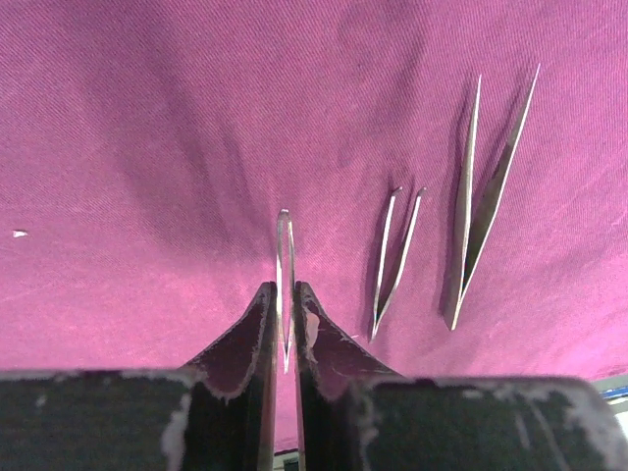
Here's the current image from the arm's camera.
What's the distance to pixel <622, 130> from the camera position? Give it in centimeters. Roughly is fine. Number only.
15
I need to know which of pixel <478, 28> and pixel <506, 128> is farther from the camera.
pixel <506, 128>
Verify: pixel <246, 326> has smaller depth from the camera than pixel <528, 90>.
Yes.
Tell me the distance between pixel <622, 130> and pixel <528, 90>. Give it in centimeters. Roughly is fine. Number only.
5
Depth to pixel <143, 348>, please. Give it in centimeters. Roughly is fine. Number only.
19
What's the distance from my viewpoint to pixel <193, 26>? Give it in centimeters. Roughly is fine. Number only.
10
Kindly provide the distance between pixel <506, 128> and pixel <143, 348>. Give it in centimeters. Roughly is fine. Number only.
17
